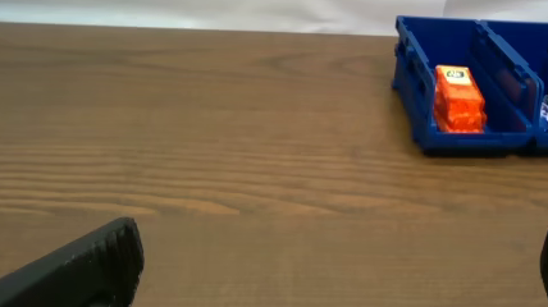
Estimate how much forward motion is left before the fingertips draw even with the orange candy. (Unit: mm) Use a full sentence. Looking down the gripper's axis, the fingertips are behind the orange candy by 290 mm.
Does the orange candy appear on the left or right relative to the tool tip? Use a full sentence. Compared with the jaws, the orange candy is off to the right.
